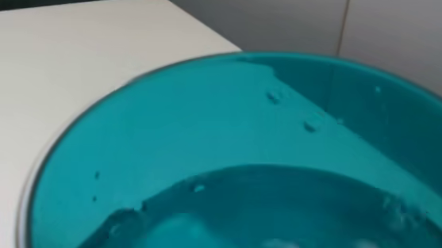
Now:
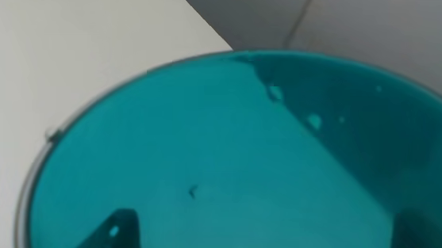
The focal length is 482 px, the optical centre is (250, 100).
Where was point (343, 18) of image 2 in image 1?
[388, 25]
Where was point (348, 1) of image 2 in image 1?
[389, 7]
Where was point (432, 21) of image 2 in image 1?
out of view
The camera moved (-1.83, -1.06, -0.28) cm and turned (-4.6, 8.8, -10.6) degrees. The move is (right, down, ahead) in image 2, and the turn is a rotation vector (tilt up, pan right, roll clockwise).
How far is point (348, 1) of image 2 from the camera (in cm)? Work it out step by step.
Match in image 1: (389, 7)
Lens distortion: small
With the camera's turn undone = (389, 7) rotated by (4.6, -8.8, 10.6) degrees = (331, -10)
Disparity in x = 331 - 348 = -17 px
Pixels from centre = 331 - 250 = 81 px
Depth = (focal length * move right - pixels from centre * move ahead) / disparity = (482 * (-1.83) - 81 * (-0.28)) / (-17) = (-882.06 - (-22.68)) / (-17) = -859.38 / (-17) = 50.6 cm
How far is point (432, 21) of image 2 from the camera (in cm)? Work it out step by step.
Match in image 1: out of view, so can't triangulate
Depth by eye: about 45.2 cm
